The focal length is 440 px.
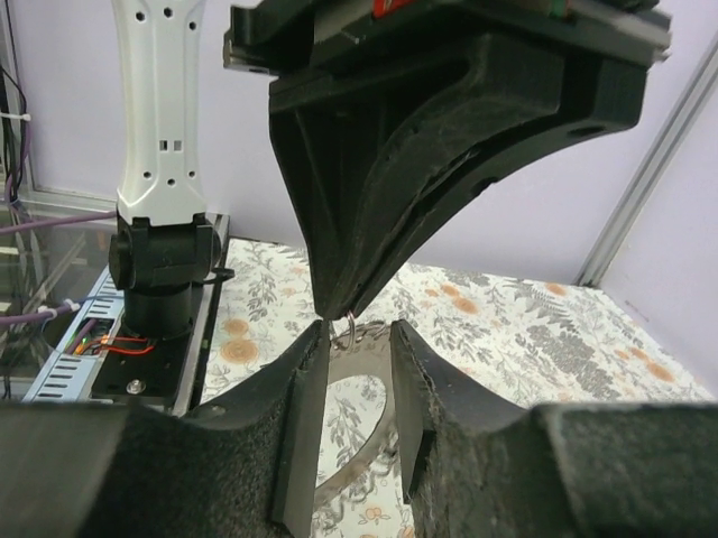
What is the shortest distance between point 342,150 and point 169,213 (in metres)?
0.273

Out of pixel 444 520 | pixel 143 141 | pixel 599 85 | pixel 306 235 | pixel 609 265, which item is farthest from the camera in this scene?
pixel 609 265

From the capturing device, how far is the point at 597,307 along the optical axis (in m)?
0.786

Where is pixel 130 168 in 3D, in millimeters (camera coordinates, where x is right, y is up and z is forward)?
(-185, 84, 347)

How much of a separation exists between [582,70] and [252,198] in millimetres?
680

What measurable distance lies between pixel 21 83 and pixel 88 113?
80mm

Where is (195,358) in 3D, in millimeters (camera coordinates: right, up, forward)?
(-171, -86, 446)

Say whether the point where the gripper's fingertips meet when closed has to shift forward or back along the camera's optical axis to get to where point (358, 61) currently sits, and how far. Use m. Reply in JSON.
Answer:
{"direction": "back", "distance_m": 0.054}

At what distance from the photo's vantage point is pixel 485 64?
7.2cm

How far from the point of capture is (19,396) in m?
0.363

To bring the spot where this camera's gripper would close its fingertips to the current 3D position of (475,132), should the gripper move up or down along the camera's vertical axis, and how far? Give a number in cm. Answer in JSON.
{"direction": "up", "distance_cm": 4.9}

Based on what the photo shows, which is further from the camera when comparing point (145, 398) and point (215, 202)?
point (215, 202)

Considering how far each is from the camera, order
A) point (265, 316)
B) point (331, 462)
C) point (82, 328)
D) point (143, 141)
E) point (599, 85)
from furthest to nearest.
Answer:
point (265, 316)
point (82, 328)
point (331, 462)
point (143, 141)
point (599, 85)

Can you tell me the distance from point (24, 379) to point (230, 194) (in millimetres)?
410

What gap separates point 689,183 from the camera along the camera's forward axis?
2.395ft

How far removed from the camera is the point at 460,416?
0.225 feet

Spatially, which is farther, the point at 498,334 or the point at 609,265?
the point at 609,265

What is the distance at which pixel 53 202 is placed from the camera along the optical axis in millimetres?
638

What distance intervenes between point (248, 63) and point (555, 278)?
2.952 ft

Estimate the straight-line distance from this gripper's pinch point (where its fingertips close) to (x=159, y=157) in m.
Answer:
0.270

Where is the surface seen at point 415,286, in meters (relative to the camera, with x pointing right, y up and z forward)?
(0.082, -0.019, 0.687)

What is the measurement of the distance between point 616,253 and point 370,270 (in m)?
0.872

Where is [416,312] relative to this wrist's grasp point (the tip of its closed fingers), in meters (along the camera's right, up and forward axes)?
(0.077, -0.035, 0.474)

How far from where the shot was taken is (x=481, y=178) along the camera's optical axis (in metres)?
0.122

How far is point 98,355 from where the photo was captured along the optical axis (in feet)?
1.377

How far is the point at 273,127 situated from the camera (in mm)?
148

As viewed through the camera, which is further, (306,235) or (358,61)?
(306,235)
